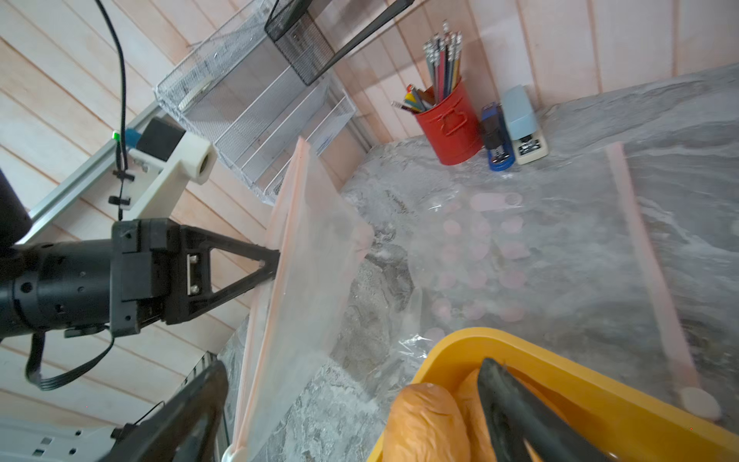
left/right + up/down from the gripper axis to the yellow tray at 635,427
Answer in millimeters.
168 millimeters to the right, then 81 millimeters down
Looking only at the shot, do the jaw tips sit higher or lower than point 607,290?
lower
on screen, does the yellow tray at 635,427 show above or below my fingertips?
below
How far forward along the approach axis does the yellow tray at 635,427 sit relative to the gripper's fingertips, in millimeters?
28 millimeters
